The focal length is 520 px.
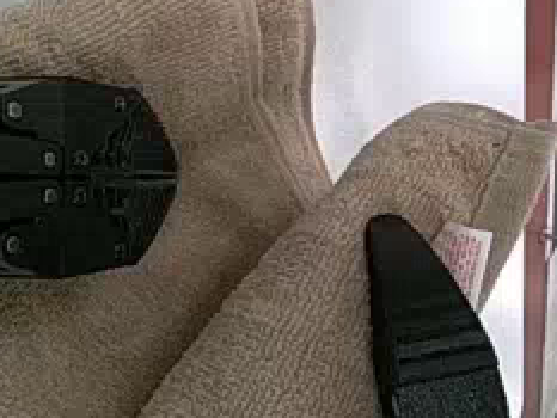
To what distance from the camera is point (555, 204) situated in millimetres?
3193

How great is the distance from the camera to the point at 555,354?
4089 mm

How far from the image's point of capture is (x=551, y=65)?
8.482 feet

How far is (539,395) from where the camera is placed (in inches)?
156.83
